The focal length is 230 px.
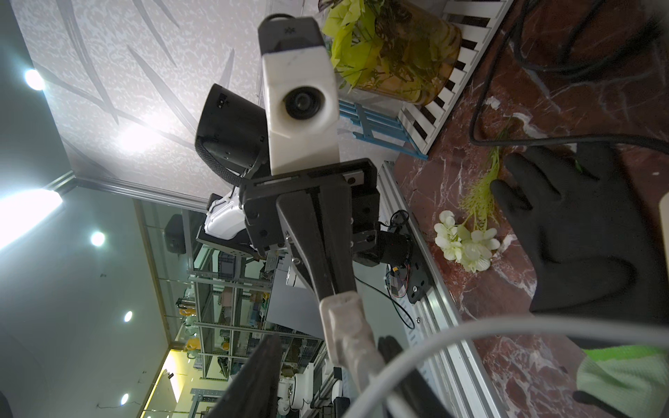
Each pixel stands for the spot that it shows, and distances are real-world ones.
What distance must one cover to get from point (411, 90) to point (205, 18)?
0.49 meters

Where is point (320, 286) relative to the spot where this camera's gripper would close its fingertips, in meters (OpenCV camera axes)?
(-0.004, -0.015, 0.023)

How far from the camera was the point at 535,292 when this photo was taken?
0.790 ft

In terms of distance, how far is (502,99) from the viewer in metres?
0.34

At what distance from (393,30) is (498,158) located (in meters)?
0.29

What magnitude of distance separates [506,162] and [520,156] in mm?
15

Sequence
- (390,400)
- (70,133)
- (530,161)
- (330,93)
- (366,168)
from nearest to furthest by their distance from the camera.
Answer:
1. (390,400)
2. (330,93)
3. (366,168)
4. (530,161)
5. (70,133)

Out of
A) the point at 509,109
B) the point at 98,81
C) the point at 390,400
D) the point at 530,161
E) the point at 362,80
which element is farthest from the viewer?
the point at 98,81

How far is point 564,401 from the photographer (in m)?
0.21

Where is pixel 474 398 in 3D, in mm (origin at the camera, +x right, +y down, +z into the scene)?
(187, 221, 295)

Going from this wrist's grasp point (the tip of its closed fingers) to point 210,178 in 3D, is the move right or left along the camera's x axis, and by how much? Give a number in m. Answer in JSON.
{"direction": "left", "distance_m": 0.377}

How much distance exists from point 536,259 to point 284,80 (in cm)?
29.6

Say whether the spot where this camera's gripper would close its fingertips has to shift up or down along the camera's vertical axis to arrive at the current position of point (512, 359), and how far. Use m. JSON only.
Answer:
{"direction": "down", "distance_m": 0.105}

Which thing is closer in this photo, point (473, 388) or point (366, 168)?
point (366, 168)

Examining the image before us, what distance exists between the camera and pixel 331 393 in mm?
751

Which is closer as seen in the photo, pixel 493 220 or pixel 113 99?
pixel 493 220

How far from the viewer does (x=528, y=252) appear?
255 mm

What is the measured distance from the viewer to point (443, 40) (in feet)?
1.51

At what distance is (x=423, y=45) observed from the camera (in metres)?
0.46

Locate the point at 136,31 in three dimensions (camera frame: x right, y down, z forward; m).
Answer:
(-0.438, -0.385, 0.541)

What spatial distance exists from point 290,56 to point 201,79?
2.096ft

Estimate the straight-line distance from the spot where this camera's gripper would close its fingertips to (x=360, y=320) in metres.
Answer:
0.02

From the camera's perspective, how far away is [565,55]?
0.878 ft

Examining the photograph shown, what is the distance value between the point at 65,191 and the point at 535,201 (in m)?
1.09

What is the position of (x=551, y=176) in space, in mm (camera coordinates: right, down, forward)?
(237, -33, 247)

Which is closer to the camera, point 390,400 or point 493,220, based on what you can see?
point 390,400

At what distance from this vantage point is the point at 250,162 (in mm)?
215
